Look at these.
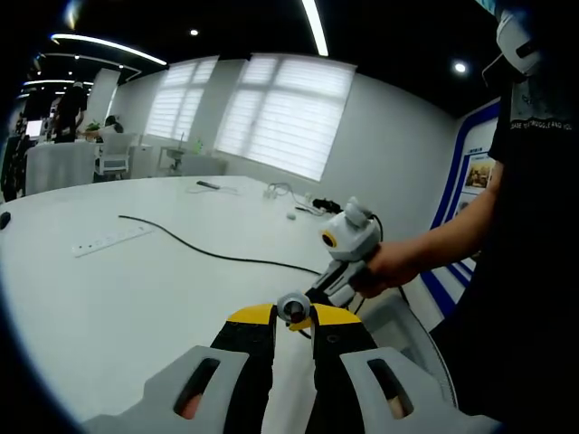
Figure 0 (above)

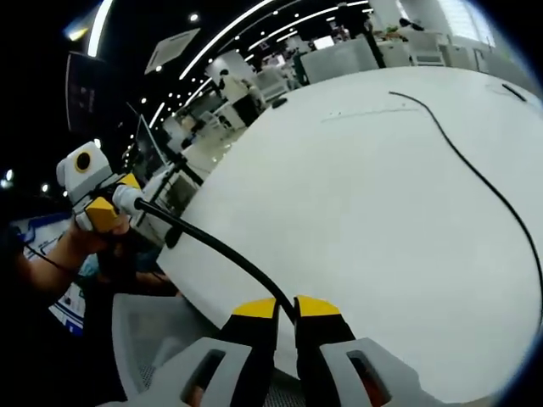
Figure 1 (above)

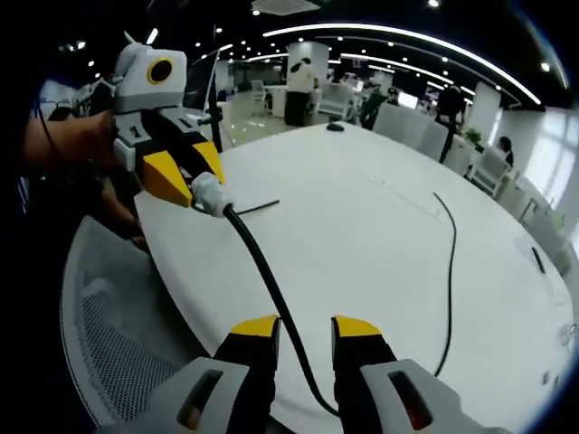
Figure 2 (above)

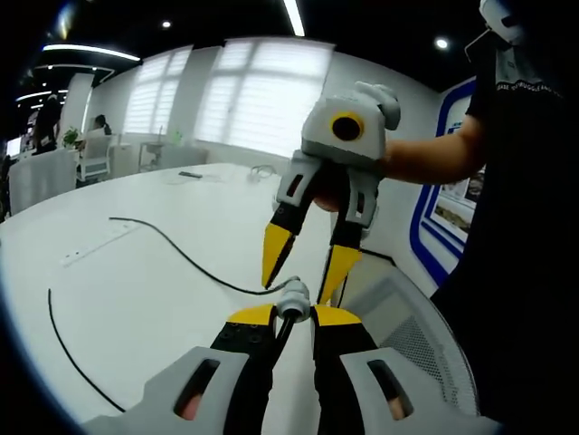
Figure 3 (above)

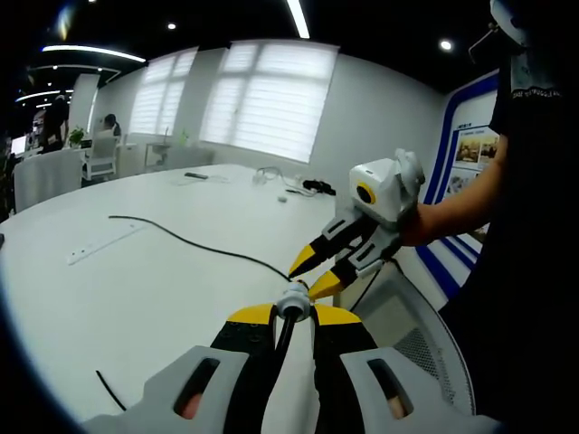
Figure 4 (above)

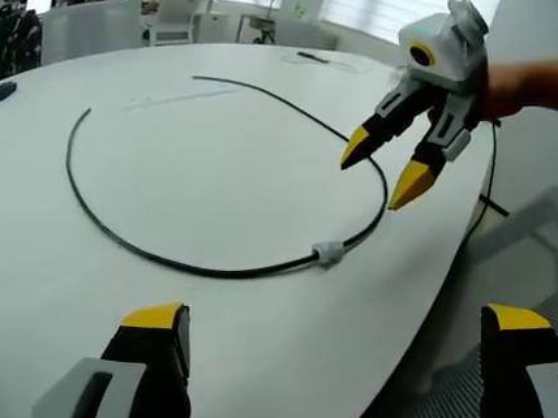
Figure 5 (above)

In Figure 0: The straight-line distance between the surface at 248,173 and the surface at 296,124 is 0.9 m.
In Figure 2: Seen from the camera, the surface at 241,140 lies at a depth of 2.8 m.
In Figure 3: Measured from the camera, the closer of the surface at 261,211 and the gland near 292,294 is the gland near 292,294.
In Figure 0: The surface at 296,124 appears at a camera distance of 2.3 m.
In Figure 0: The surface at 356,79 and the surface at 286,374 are 2.8 m apart.
